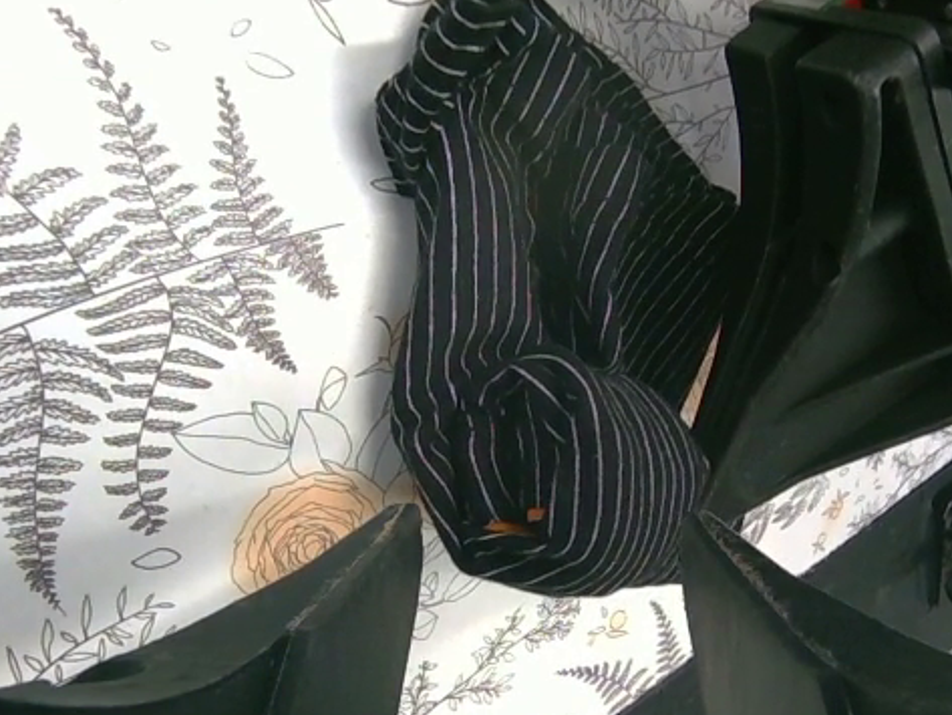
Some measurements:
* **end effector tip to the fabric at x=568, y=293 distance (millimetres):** 77
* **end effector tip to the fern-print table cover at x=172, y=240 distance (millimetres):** 93
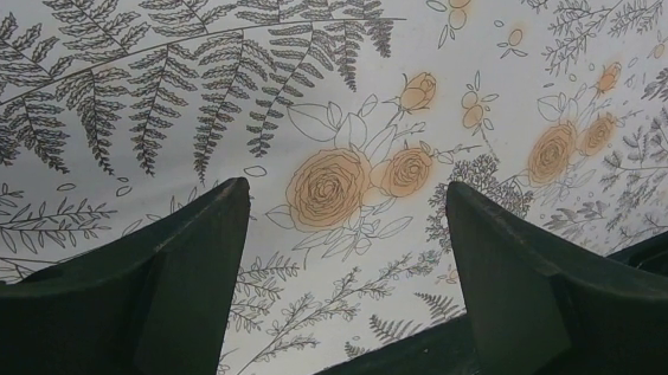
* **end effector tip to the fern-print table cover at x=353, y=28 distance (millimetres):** 63
